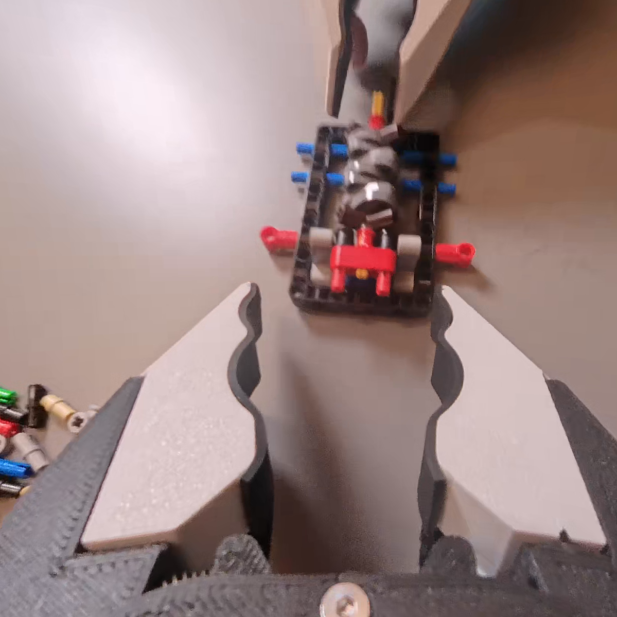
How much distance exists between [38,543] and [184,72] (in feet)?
0.738

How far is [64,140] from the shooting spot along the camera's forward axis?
8.54 inches

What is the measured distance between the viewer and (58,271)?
0.191 m

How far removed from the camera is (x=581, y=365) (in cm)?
15.0

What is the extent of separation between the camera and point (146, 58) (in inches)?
9.11

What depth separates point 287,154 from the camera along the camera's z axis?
20.1cm

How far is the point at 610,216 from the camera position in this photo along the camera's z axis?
170 millimetres

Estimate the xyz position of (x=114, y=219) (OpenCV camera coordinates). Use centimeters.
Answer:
(-8.5, -3.9, 19.7)

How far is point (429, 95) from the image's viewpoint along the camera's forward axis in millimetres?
204

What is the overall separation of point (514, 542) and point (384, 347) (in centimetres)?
10.6

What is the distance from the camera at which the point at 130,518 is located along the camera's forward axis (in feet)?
0.215

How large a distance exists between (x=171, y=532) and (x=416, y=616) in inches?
1.45

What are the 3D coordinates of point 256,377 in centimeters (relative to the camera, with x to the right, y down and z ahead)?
(-1.3, 1.9, 11.0)

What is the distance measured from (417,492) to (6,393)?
15.7 centimetres

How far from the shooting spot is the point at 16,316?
0.185m

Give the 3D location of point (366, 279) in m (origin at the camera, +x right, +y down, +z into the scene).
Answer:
(0.023, -0.011, 0.156)
